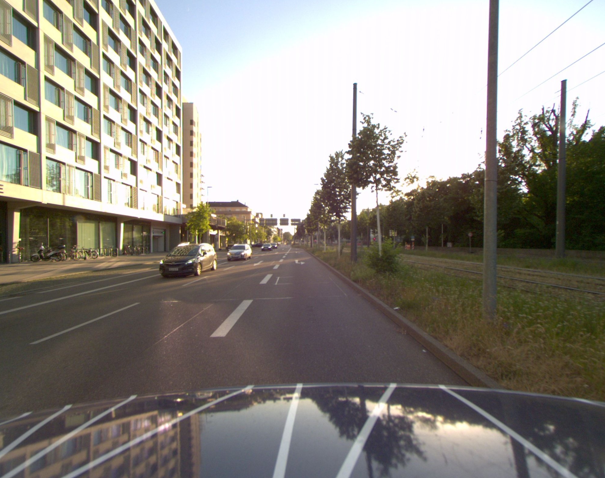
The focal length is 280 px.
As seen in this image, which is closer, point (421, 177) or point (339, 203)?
point (339, 203)

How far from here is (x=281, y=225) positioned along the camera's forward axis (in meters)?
66.6

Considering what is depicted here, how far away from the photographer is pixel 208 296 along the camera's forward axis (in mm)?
8611

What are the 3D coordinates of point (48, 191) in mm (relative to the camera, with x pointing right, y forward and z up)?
(-18203, 19717, 3401)

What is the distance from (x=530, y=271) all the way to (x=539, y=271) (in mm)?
436

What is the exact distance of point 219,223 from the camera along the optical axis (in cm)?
5778

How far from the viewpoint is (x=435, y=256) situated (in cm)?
2355

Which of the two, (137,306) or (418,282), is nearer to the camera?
(137,306)

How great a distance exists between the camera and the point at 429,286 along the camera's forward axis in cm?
818

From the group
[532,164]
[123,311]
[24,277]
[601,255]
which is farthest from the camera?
[532,164]

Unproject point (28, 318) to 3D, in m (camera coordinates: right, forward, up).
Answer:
(-6.88, 6.83, -1.99)

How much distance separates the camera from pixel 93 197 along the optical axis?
2365 centimetres

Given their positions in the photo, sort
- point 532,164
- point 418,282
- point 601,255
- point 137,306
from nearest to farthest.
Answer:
point 137,306
point 418,282
point 601,255
point 532,164

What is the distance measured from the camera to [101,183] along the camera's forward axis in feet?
80.5

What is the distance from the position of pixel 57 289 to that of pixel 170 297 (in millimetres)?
6209

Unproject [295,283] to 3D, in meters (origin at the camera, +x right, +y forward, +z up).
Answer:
(-0.30, 10.96, -1.79)

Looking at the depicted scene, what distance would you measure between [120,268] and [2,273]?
17.7 feet

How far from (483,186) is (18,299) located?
2558 centimetres

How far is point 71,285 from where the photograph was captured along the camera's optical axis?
39.6 ft

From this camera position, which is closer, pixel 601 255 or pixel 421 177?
pixel 601 255

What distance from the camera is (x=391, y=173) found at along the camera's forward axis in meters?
9.66

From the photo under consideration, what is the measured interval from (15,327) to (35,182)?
1831 centimetres

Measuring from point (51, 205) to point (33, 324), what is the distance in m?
18.4
